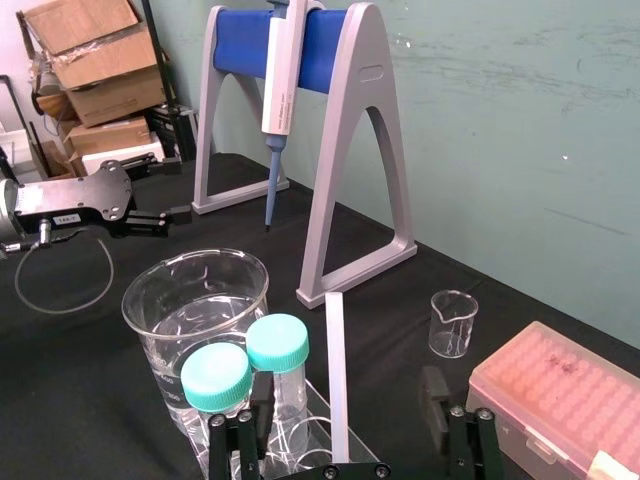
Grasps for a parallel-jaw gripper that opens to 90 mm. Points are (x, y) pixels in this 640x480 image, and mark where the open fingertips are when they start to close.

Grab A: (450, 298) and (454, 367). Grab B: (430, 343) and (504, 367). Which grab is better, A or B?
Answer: A

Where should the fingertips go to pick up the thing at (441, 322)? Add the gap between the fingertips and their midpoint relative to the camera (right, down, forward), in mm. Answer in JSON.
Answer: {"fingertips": [[415, 321], [485, 337]], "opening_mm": 61, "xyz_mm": [113, 75, 355]}

